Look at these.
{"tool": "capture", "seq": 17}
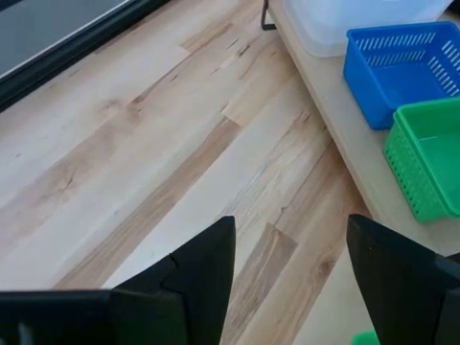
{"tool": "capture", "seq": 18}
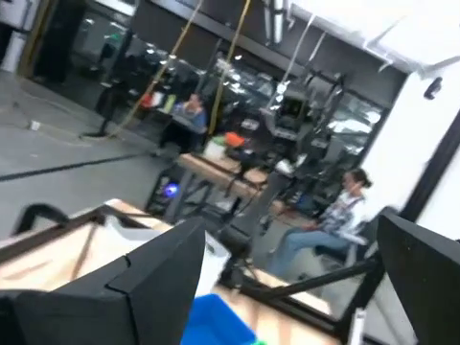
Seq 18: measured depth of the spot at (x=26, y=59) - 532 cm.
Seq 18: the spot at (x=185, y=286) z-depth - 9 cm.
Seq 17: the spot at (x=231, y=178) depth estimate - 36 cm.
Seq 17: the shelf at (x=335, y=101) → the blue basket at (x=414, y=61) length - 12 cm.
